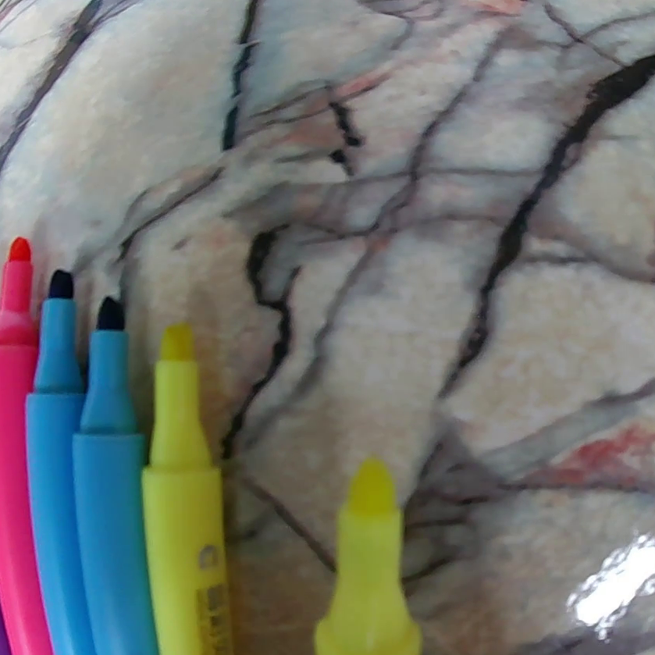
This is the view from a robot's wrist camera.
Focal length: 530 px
Would a robot be mistaken if it reported that the yellow pen near <183, 483> appears left of the pink pen near <5, 378> in the camera image?
[A] yes
[B] no
Answer: A
If you cut out the pink pen near <5, 378> and the yellow pen near <183, 483> and pasted them in a row keeping their left-to-right order, which would be leftmost, the yellow pen near <183, 483> or the pink pen near <5, 378>?
[A] the pink pen
[B] the yellow pen
Answer: A
